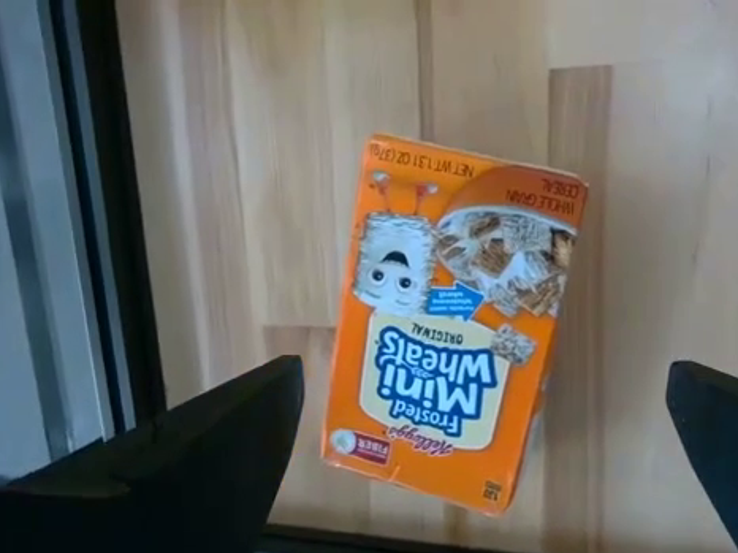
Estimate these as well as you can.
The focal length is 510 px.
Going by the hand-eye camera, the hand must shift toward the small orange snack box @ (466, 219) up.
